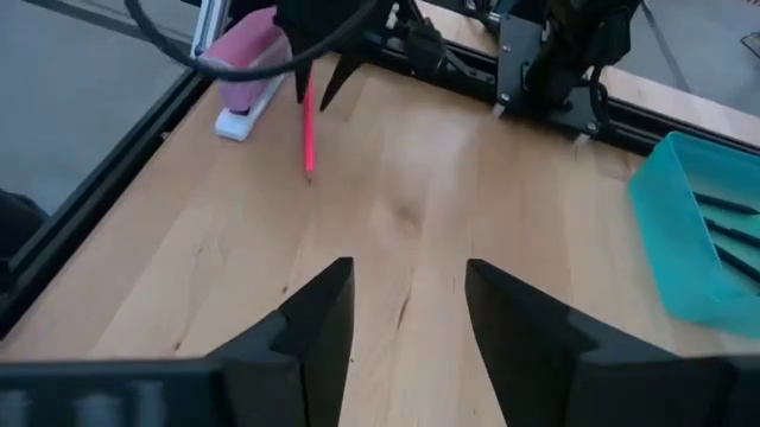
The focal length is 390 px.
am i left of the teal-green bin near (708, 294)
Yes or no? yes
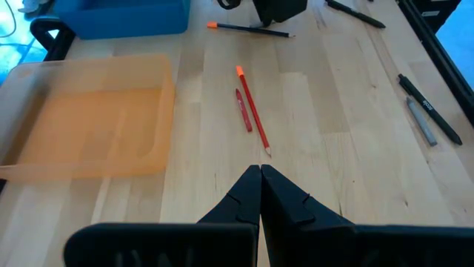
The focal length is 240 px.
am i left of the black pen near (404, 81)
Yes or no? yes
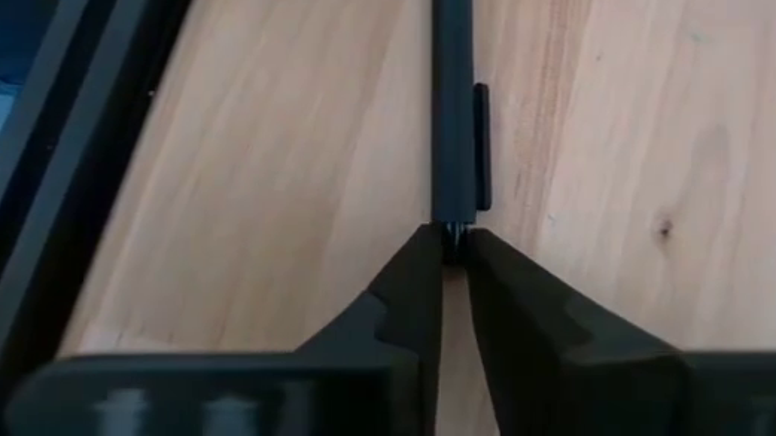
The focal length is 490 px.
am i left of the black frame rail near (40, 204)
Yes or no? no
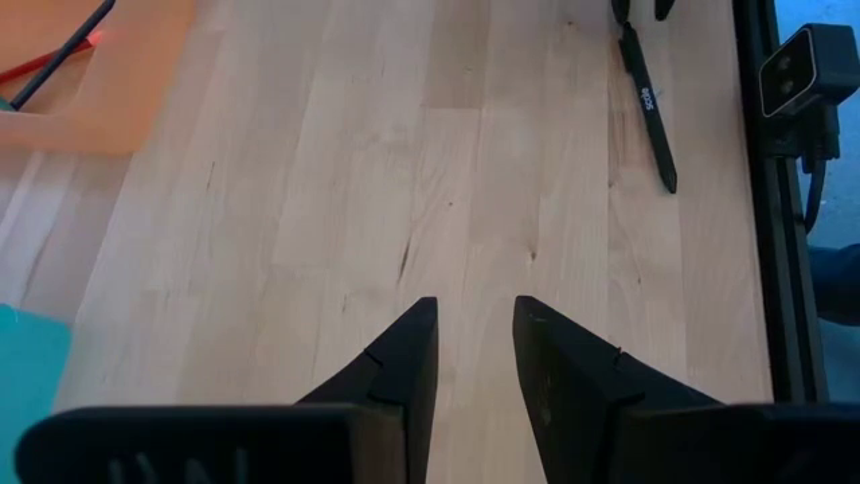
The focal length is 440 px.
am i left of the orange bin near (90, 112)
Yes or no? no
